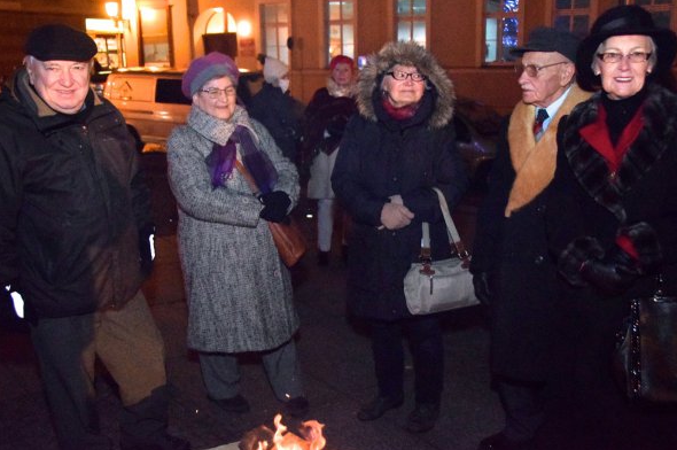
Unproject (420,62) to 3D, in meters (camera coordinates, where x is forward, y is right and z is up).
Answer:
(3.97, 0.44, 0.86)

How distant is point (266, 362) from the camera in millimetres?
4497

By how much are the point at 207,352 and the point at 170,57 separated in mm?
28742

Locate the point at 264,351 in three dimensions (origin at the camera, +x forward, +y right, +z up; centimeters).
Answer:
(437, -43, -74)

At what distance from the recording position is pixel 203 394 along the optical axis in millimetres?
4808

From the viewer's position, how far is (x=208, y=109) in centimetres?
413

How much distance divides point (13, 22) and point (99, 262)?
110ft

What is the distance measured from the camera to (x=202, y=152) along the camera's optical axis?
4.09 meters

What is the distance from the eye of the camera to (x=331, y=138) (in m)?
7.17

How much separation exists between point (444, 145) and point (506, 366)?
3.99 feet

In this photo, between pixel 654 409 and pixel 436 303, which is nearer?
pixel 654 409

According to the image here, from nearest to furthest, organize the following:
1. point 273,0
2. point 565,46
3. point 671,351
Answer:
1. point 671,351
2. point 565,46
3. point 273,0

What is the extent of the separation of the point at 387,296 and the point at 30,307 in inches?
69.7

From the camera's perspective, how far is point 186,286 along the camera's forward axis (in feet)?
14.3

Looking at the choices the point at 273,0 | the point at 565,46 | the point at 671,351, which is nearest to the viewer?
the point at 671,351

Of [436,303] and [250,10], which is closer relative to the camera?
[436,303]

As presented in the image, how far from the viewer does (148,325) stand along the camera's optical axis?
12.6 feet

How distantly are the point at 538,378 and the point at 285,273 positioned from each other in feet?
5.10

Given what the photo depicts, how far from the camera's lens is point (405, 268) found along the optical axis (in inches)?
158

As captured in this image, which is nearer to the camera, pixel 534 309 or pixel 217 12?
pixel 534 309

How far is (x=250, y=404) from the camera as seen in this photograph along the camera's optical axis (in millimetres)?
4648

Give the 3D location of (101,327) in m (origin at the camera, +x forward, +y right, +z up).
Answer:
(3.65, -1.15, -0.50)

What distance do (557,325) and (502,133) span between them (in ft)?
3.26
